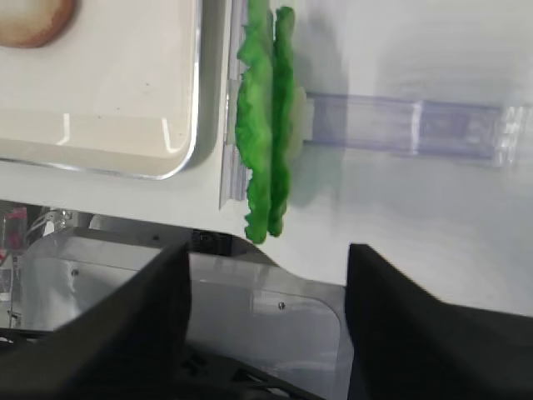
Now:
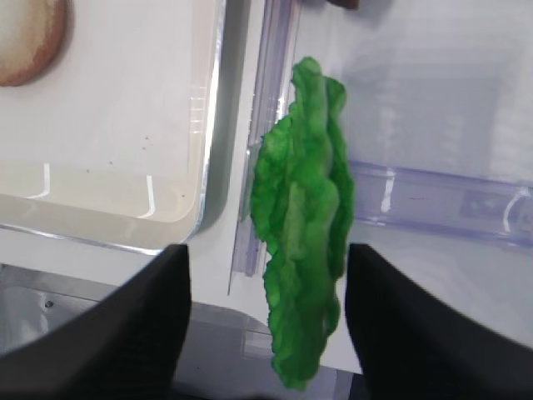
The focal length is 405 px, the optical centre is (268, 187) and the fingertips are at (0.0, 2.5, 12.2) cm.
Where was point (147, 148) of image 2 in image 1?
[148, 93]
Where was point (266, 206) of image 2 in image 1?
[247, 133]
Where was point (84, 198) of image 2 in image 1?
[99, 142]
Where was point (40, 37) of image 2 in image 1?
[57, 0]
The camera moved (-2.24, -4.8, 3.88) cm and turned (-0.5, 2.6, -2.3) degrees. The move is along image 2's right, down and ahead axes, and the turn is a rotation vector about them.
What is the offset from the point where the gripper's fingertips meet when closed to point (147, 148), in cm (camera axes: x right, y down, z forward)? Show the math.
In image 1: (148, 93)
Lens distortion: small
Without the rotation = (148, 93) rotated by (0.5, -2.6, 2.3) degrees = (131, 83)
Disparity in y = 83 - 148 = -65 px
Pixels from centre = 83 - 187 = -104 px
Depth = (focal length × move down - pixels from centre × move ahead) / disparity = (405 × (-4.8) - (-104) × 3.88) / (-65) = (-1944 - (-403.52)) / (-65) = -1540.48 / (-65) = 23.7 cm
Right of the camera = (x - centre x) × depth / focal length = (147 - 268) × 23.7 / 405 = -7.1 cm
Down from the camera = (y - centre y) × depth / focal length = (148 - 187) × 23.7 / 405 = -2.3 cm
Offset = (right, down, depth) - fingertips = (-7.1, -2.3, 23.7) - (0.0, 2.5, 12.2) = (-7.1, -4.8, 11.5) cm
Between the fingers? no
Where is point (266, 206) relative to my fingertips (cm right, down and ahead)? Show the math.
In image 1: (247, 133)
Lens distortion: small
Without the rotation = (247, 133) rotated by (0.5, -2.6, 2.3) degrees = (231, 128)
Disparity in y = 128 - 206 = -78 px
Pixels from centre = 128 - 187 = -59 px
Depth = (focal length × move down - pixels from centre × move ahead) / disparity = (405 × (-4.8) - (-59) × 3.88) / (-78) = (-1944 - (-228.92)) / (-78) = -1715.08 / (-78) = 22.0 cm
Right of the camera = (x - centre x) × depth / focal length = (266 - 268) × 22.0 / 405 = -0.1 cm
Down from the camera = (y - centre y) × depth / focal length = (206 - 187) × 22.0 / 405 = 1.0 cm
Offset = (right, down, depth) - fingertips = (-0.1, 1.0, 22.0) - (0.0, 2.5, 12.2) = (-0.1, -1.5, 9.8) cm
Between the fingers? no
